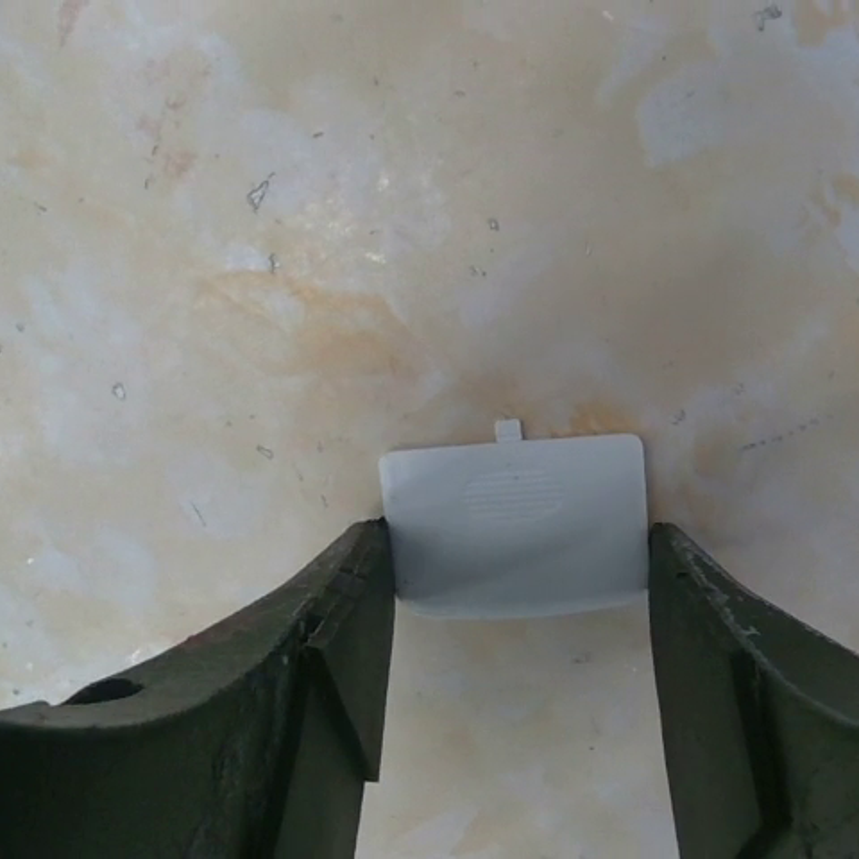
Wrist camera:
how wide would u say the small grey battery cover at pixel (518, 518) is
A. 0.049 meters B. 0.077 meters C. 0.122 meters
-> A.
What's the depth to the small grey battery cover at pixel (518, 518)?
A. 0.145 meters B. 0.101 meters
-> A.
